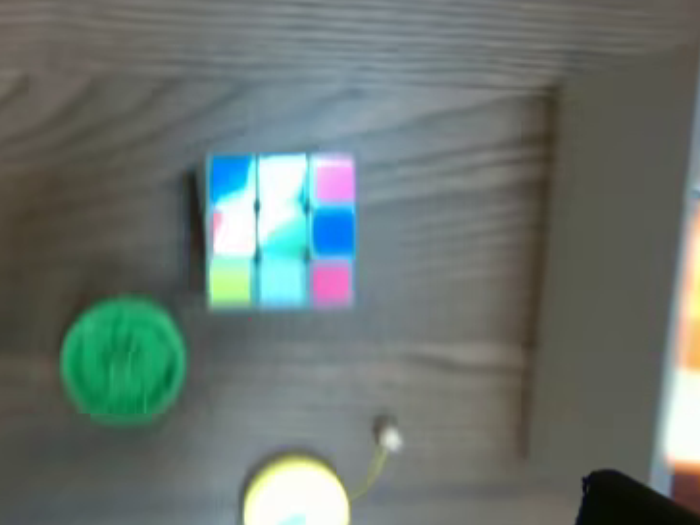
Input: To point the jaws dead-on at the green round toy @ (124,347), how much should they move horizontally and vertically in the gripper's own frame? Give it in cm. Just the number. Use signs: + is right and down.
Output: [-6.4, 7.2]
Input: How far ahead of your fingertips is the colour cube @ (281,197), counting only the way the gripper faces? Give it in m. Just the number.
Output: 0.147
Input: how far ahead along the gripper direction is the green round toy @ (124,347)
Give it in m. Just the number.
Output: 0.150
